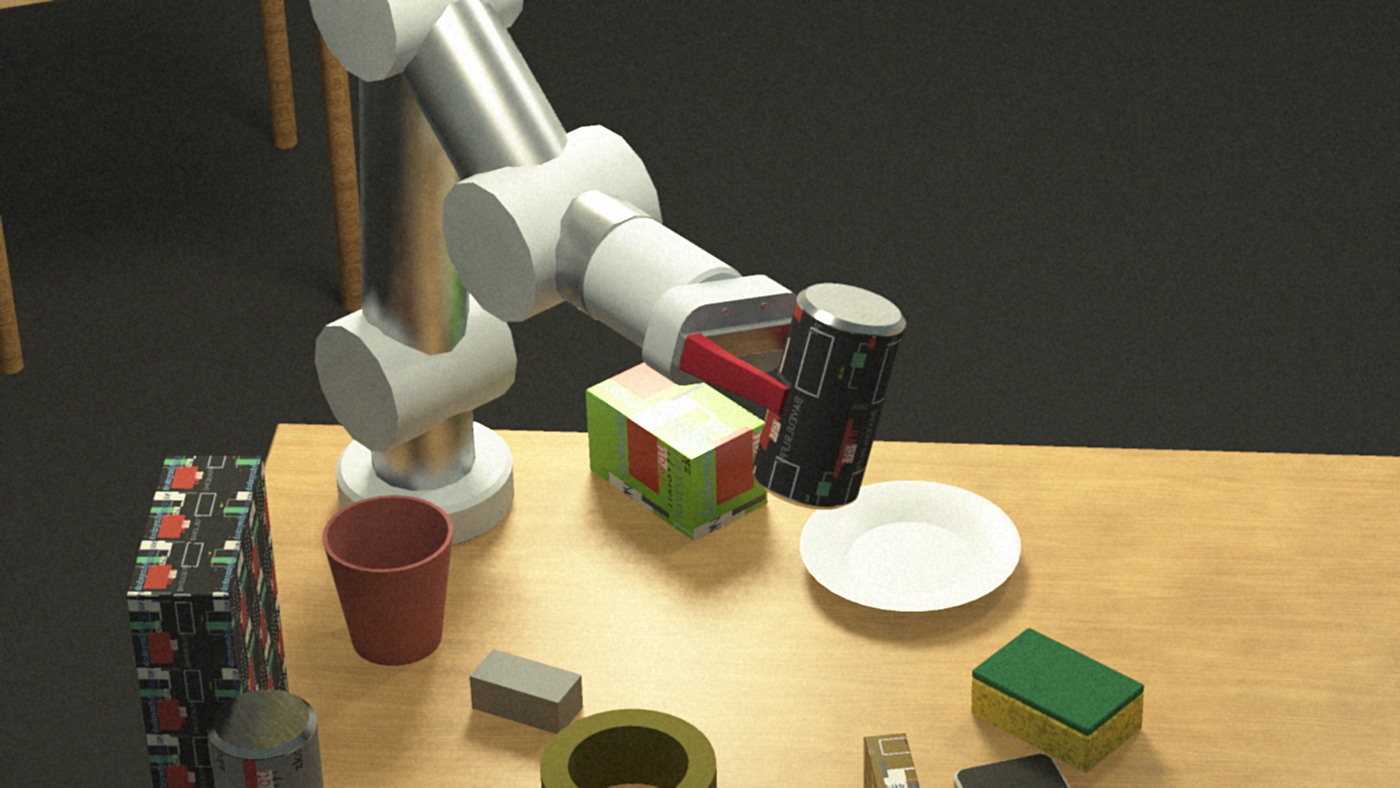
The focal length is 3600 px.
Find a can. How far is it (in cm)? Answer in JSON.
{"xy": [829, 396], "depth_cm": 210.7}
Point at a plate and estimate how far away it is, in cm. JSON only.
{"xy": [911, 546], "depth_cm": 250.9}
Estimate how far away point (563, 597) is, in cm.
247.6
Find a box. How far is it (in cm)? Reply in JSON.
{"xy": [675, 449], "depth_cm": 249.9}
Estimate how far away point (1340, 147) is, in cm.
419.6
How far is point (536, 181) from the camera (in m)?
2.253
